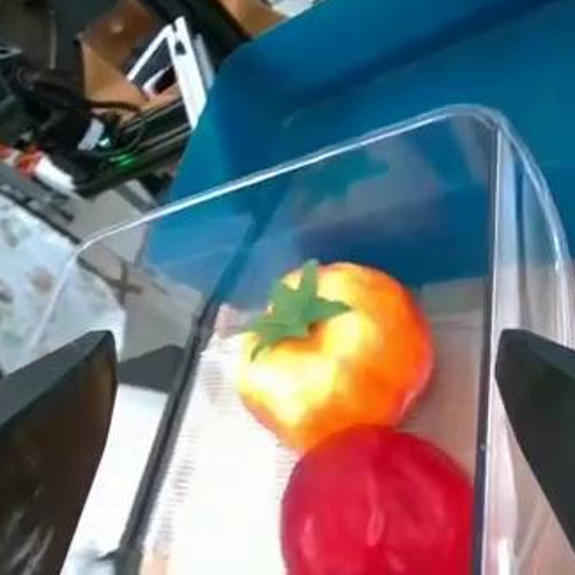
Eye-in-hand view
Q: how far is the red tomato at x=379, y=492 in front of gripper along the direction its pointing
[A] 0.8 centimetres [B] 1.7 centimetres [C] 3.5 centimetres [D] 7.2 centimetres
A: C
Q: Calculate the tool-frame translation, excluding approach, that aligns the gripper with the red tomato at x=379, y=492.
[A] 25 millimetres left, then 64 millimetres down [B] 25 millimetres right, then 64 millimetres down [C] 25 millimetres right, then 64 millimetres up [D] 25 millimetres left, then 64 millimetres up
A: B
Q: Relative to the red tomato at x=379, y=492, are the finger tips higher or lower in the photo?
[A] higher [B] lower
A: A
